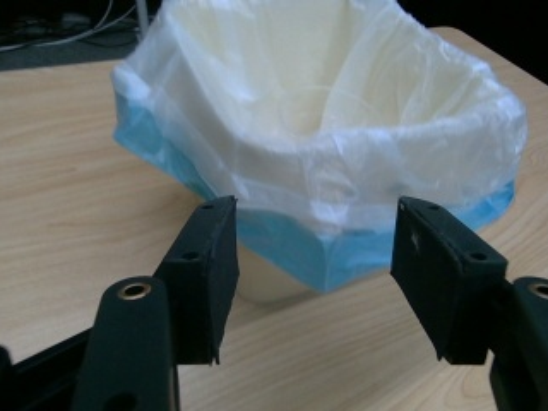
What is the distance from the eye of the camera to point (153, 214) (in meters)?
0.300

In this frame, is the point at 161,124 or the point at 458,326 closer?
the point at 458,326

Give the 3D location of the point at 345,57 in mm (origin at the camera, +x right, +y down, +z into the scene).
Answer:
(56, -116, 290)

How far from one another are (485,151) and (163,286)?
0.178 metres

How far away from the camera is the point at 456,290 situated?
0.073 m

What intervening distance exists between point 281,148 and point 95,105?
312 millimetres

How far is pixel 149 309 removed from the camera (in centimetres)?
6.4

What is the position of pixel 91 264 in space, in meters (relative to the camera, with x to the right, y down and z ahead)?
(-0.129, 0.042, 0.264)

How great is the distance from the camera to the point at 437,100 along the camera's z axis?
8.99 inches

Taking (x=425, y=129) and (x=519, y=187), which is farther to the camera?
(x=519, y=187)

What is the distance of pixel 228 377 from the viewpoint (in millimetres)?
225

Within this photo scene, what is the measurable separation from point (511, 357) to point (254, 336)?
0.195m

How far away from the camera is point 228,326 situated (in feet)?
0.809

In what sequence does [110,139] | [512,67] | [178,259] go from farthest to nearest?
[512,67] → [110,139] → [178,259]

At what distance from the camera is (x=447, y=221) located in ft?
0.289

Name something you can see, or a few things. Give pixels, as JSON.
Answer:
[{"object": "clear bag", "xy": [319, 110]}]

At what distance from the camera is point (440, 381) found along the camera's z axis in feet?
0.778

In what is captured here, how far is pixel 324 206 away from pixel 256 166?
0.032 meters
